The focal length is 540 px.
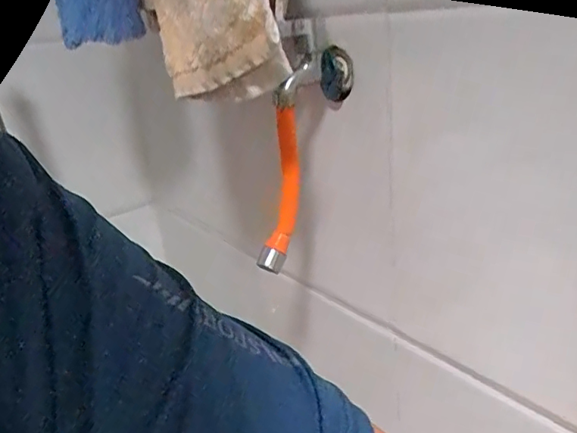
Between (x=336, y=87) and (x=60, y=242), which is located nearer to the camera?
(x=60, y=242)

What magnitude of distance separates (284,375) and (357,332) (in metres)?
0.350

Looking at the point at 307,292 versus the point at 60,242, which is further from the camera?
the point at 307,292

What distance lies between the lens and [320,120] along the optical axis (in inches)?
20.23

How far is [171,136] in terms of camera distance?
81.3 centimetres

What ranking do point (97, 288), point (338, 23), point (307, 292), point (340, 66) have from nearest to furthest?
1. point (97, 288)
2. point (340, 66)
3. point (338, 23)
4. point (307, 292)

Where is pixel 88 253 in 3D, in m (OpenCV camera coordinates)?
(-0.079, 0.015, 0.214)

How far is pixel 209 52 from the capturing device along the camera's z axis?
0.369m

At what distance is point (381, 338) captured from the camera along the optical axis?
0.537 meters

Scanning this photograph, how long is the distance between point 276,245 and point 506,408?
0.230 meters

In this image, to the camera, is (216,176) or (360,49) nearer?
(360,49)

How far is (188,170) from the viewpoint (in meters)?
0.789

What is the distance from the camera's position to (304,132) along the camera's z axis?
542 millimetres

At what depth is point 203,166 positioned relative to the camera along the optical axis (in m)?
0.759

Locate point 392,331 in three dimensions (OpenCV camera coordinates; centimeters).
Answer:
(10.1, 11.1, 52.2)

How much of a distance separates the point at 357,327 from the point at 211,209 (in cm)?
29.6

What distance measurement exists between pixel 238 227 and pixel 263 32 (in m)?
0.393

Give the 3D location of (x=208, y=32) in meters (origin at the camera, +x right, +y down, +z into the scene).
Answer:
(-0.053, -0.121, 0.356)

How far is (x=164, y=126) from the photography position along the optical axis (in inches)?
32.34

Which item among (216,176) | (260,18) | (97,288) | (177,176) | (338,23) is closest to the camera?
(97,288)

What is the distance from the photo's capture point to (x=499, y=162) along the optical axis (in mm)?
383

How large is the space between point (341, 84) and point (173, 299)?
0.999 feet

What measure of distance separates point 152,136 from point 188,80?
446 mm
